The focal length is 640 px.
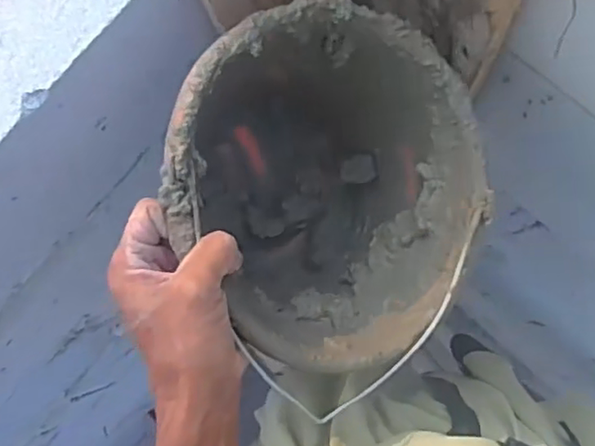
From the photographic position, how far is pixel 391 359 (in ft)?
1.462

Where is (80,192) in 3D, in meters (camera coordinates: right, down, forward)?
(-0.192, -0.027, 0.568)

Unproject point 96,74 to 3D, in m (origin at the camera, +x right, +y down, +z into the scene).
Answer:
(-0.144, -0.107, 0.458)

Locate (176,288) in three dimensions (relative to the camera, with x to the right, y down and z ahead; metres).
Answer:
(-0.068, 0.037, 0.363)

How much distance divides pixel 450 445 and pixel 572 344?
4.559ft

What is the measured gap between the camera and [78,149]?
0.510 metres

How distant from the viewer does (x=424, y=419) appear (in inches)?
20.67

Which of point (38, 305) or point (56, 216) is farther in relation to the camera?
point (38, 305)

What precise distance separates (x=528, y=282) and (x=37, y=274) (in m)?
1.425

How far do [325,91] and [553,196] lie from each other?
50.1cm

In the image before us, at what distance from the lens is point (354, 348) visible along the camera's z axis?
1.478ft

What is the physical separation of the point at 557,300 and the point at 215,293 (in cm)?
145.1

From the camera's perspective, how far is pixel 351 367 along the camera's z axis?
1.425ft

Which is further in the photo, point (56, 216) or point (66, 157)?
point (56, 216)

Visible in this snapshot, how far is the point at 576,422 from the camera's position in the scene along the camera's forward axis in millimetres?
610

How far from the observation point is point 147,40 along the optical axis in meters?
0.477

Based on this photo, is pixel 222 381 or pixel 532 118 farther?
pixel 532 118

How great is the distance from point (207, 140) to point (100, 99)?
10.0cm

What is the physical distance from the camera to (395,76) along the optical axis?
480 millimetres

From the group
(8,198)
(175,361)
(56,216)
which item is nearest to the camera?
(175,361)

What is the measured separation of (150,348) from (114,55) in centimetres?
21.6

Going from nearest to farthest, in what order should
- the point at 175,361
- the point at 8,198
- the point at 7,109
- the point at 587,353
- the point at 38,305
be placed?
the point at 175,361
the point at 7,109
the point at 8,198
the point at 38,305
the point at 587,353

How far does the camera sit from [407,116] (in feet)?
1.650
